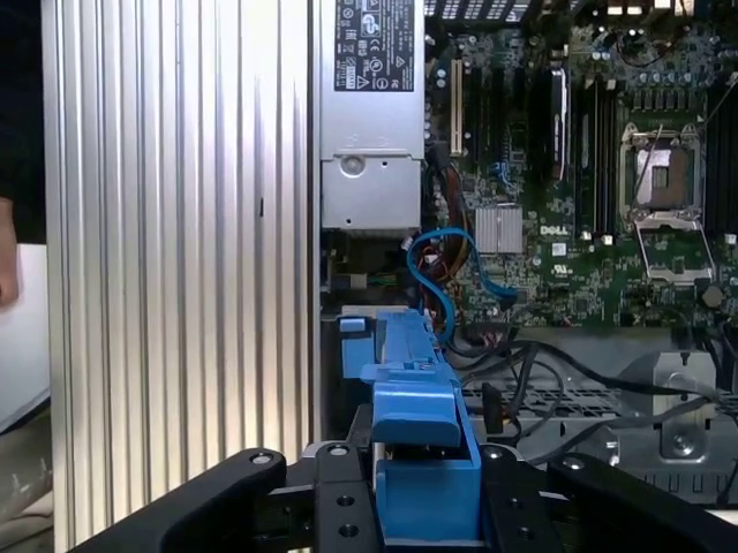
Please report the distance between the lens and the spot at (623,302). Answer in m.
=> 0.435 meters
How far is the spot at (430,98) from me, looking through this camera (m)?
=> 0.423 meters
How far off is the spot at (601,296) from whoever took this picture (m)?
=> 0.435 meters
